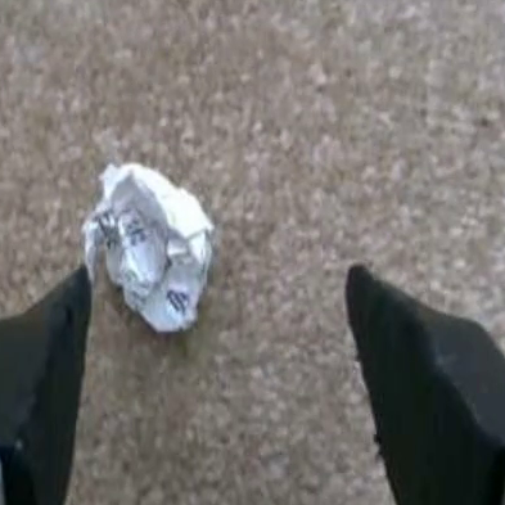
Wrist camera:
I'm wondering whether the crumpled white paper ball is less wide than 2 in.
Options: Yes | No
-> Yes
